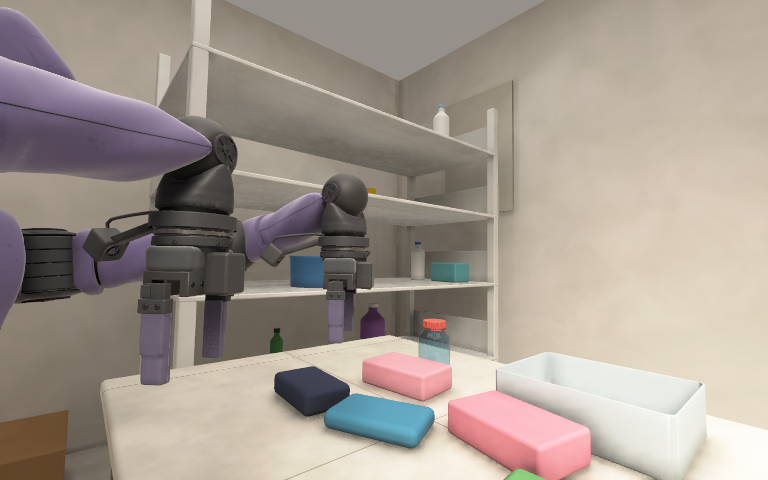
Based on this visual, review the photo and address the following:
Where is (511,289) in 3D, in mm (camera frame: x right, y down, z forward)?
(948, 368, 2660)

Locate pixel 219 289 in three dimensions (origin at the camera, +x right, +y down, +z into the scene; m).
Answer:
(-0.136, 0.041, 0.296)

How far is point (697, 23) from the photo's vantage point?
6.298 ft

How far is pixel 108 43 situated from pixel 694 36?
3359 millimetres

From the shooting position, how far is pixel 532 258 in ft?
8.364

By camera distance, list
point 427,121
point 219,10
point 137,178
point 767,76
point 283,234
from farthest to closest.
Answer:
1. point 427,121
2. point 219,10
3. point 767,76
4. point 283,234
5. point 137,178

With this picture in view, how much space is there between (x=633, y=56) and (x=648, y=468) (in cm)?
241.5

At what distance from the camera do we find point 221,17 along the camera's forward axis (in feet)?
8.575

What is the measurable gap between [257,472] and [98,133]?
520 millimetres

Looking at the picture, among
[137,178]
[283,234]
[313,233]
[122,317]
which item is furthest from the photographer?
[122,317]

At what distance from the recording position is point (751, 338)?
1.705m

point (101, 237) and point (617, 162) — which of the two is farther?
point (617, 162)

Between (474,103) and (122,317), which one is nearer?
(122,317)

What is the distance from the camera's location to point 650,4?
2.087 metres

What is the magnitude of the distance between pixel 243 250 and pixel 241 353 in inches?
93.38

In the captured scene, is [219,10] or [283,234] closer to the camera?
[283,234]

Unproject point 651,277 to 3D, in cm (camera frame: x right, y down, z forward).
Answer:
(150.6, 21.1, 201.4)

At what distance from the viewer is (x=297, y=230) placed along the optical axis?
512 mm

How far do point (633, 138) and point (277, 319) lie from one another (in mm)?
2705

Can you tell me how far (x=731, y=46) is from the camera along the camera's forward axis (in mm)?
1812

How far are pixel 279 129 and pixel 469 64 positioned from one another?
189.6 cm

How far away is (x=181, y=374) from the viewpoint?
98.1cm

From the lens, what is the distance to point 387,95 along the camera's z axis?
3.647 m
